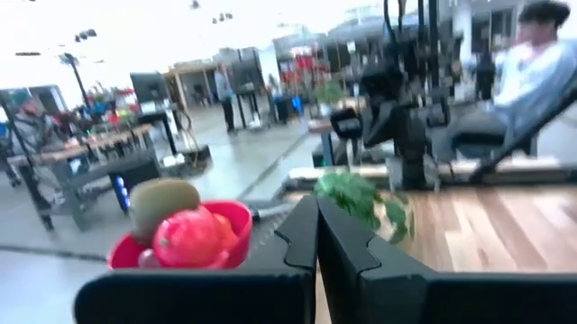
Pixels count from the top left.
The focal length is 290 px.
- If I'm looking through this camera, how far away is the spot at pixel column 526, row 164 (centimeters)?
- roughly 76.1 cm
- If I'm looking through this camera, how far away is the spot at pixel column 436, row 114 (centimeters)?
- roughly 41.7 cm
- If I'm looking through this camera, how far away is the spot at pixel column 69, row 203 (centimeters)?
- roughly 332.9 cm
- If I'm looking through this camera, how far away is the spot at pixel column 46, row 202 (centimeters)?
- roughly 355.3 cm
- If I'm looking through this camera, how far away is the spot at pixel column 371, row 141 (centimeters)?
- roughly 43.1 cm
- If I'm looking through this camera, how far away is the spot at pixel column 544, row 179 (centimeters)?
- roughly 67.7 cm
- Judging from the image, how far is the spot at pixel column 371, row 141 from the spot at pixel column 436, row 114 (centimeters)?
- roughly 9.9 cm
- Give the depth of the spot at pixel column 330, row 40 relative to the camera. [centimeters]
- roughly 486.8 cm
